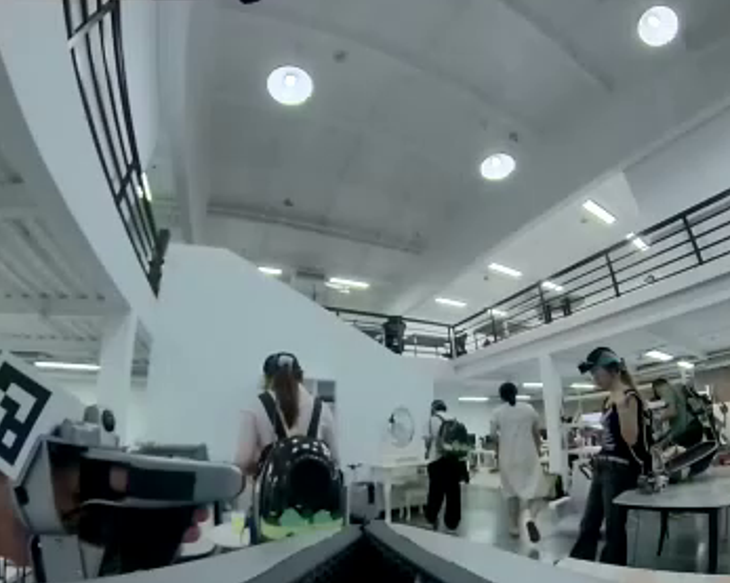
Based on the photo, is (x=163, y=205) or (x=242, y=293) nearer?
(x=242, y=293)

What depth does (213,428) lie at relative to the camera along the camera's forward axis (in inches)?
115.84

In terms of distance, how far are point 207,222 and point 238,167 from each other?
5.620 feet

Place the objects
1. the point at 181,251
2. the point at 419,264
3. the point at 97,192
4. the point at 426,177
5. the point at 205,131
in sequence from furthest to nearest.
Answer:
the point at 419,264 > the point at 426,177 > the point at 205,131 > the point at 181,251 > the point at 97,192

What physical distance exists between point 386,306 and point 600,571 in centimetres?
852.3

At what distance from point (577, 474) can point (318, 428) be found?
214.2 centimetres

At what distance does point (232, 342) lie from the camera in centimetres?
343.7

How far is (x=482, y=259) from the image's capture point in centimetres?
659.8

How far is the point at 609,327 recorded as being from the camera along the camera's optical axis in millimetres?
3645

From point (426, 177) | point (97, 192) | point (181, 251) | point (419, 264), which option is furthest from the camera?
point (419, 264)

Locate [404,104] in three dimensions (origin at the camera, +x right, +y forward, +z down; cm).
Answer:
(57.6, 461.7, -281.9)

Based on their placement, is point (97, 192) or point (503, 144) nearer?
point (97, 192)

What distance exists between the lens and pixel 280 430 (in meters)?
1.054

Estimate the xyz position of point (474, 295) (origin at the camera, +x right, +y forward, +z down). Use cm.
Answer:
(299.6, 855.1, 4.7)

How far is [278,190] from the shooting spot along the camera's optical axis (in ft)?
19.586

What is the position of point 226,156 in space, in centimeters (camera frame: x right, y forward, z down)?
(-230.9, 518.6, -236.1)

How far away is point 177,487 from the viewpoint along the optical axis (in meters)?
0.145

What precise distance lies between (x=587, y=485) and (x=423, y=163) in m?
5.277

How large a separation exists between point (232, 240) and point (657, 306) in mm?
7753

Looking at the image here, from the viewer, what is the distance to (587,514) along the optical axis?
1425 mm

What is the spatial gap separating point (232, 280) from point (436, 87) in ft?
12.726

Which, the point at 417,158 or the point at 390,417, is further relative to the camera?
the point at 417,158

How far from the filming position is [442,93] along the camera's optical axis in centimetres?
445.4
